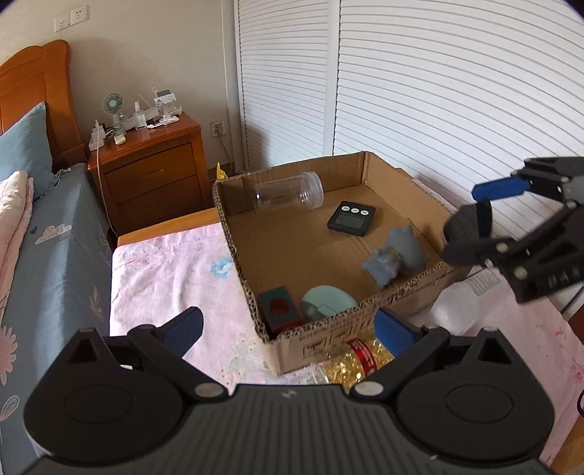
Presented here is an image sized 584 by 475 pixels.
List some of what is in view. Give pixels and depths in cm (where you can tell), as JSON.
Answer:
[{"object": "grey-blue rubber animal toy", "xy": [395, 256], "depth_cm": 26.2}, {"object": "pink floral cloth", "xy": [172, 278], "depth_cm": 31.7}, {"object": "red band", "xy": [362, 360]}, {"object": "red-and-teal cube", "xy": [279, 308], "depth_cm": 21.5}, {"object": "white translucent bottle", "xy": [456, 307], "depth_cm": 21.8}, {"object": "clear plastic jar", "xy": [288, 190]}]

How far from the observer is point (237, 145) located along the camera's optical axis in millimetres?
1486

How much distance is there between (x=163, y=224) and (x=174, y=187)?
2.415ft

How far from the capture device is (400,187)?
359mm

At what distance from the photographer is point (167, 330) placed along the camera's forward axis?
10.2cm

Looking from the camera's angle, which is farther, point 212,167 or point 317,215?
point 212,167

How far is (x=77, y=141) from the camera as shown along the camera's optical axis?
81.2 centimetres

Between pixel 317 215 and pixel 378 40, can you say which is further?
pixel 378 40

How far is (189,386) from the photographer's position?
61 mm

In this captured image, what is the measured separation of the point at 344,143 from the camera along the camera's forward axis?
2.528ft

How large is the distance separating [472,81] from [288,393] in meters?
0.58

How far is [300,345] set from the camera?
196 mm

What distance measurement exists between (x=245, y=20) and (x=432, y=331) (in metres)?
1.40

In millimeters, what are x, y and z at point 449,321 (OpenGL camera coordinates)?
(159, -76, -230)

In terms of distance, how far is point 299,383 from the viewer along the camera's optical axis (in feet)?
0.73

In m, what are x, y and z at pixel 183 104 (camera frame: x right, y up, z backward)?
(-0.541, 0.719, -1.180)

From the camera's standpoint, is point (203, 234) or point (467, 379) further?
point (203, 234)

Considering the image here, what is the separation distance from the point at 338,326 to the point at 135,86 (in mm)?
1358
